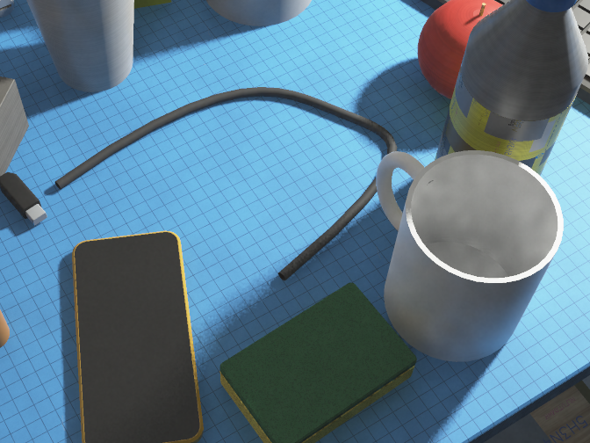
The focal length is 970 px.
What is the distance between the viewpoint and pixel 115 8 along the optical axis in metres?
0.641

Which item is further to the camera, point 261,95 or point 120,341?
point 261,95

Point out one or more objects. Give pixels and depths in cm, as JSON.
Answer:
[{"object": "phone", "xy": [134, 341], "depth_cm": 59.6}]

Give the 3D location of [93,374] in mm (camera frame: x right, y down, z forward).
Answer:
(-121, 92, 583)

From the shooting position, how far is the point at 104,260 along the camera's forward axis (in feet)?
2.051

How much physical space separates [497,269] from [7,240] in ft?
1.060

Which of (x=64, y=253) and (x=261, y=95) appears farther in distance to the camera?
(x=261, y=95)

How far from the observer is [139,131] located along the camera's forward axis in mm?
684

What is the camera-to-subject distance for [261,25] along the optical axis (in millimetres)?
750

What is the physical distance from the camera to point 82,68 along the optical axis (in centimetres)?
68.2

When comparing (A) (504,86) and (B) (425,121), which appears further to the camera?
(B) (425,121)

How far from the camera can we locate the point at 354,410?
22.55 inches

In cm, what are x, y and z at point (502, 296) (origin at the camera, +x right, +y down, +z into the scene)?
(11.4, 4.1, 53.6)

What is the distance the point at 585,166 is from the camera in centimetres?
69.2

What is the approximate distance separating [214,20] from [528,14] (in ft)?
0.979

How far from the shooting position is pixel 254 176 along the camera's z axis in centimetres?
67.5

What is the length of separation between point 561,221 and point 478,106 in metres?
0.082

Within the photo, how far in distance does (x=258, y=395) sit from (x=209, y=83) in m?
0.258
